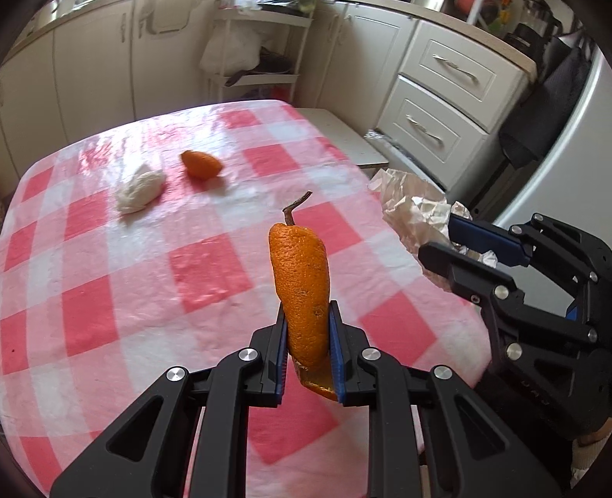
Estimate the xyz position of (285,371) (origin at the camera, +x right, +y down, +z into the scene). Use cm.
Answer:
(-0.8, 4.5, 7.9)

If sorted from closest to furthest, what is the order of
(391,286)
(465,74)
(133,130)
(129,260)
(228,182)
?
1. (129,260)
2. (391,286)
3. (228,182)
4. (133,130)
5. (465,74)

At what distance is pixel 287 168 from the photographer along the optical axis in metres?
0.254

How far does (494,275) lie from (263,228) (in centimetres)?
17.0

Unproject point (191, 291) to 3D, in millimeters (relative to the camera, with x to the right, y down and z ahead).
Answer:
(-79, 30, 151)

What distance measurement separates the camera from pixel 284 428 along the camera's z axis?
11.2 cm

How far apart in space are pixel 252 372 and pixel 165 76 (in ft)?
3.624

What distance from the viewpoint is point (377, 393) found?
0.059m

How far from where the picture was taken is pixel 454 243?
0.384 feet

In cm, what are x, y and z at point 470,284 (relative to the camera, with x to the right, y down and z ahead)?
(7.4, 1.6, 8.8)

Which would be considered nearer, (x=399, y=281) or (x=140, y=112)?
(x=399, y=281)

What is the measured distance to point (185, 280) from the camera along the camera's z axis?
6.08 inches

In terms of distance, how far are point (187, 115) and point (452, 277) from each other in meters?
0.375

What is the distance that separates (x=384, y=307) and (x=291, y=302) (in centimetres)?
10.5

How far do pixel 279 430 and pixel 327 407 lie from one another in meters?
0.033

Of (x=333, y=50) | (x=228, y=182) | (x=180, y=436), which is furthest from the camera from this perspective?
(x=333, y=50)

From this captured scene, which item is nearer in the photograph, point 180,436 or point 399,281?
point 180,436

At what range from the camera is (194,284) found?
6.07 inches

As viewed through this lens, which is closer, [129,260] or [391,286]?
[129,260]

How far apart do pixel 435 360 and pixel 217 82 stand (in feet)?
3.255

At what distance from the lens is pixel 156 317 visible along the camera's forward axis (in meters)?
0.133

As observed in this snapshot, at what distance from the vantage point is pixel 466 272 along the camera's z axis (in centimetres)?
9.3

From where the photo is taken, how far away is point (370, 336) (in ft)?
0.526
